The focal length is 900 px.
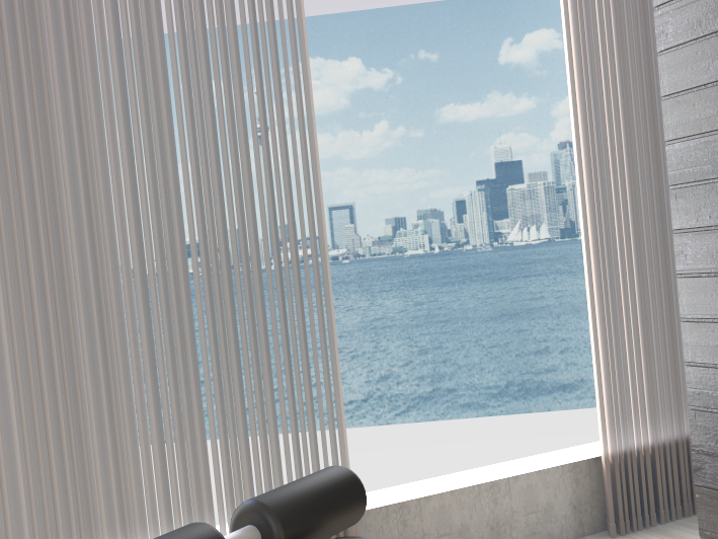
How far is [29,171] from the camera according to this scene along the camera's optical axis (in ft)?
7.56

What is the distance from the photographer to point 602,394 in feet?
9.80

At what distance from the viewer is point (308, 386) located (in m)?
2.56

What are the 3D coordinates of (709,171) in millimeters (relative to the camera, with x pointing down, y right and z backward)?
(-263, 942, -2398)

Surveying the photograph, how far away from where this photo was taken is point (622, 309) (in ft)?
9.95

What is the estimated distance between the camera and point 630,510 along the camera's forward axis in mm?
3046

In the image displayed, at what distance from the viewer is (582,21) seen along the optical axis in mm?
3002

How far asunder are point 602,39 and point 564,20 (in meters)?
0.16

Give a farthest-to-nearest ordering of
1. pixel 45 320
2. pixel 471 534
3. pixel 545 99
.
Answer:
pixel 545 99 → pixel 471 534 → pixel 45 320

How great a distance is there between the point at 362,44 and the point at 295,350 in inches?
1197

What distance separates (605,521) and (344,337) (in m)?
29.1

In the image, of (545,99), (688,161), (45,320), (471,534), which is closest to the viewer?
(45,320)

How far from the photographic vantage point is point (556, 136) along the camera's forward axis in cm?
3123

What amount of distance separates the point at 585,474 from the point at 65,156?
1.96 meters

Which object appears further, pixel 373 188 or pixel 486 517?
pixel 373 188

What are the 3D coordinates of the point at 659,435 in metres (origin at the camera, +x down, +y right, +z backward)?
(0.58, 1.05, -3.09)

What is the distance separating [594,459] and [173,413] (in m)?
1.49

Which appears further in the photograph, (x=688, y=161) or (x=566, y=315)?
(x=566, y=315)

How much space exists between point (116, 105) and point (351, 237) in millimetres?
29619

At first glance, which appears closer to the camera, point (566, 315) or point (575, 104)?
point (575, 104)

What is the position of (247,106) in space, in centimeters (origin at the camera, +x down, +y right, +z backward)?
(-579, -397, -3228)

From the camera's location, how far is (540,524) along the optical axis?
297cm

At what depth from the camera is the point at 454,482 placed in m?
2.92
